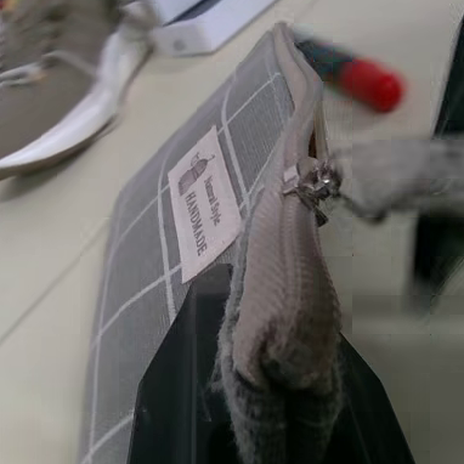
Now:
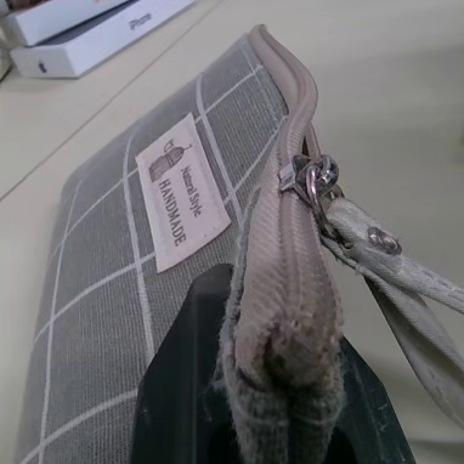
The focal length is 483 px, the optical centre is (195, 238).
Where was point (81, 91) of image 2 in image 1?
[218, 67]
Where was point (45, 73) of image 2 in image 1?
[182, 51]
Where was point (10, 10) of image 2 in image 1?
out of view
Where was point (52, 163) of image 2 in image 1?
hidden
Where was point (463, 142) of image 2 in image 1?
out of view
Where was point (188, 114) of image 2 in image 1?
moved
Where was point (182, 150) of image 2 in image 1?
moved
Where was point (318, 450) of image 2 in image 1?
on the gripper
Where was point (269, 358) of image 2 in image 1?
on the gripper
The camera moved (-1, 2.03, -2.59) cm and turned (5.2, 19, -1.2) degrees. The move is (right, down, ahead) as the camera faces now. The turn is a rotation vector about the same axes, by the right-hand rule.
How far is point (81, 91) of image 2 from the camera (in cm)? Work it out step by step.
Same point in image 1: (218, 67)
Lens distortion: small
With the camera's turn undone = (218, 67) rotated by (-5.2, -19, 1.2) degrees = (59, 109)
Parallax in x = 59 - 81 = -22 px
Pixels from centre = 59 - 195 = -136 px
Depth = (focal length · move right - pixels from centre · move ahead) / parallax = (483 · (-1) - (-136) · (-2.59)) / (-22) = (-483 - 352.24) / (-22) = -835.24 / (-22) = 38.0 cm
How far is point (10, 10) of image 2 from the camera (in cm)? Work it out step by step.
Same point in image 1: out of view, so can't triangulate
Estimated depth ≈ 43.0 cm
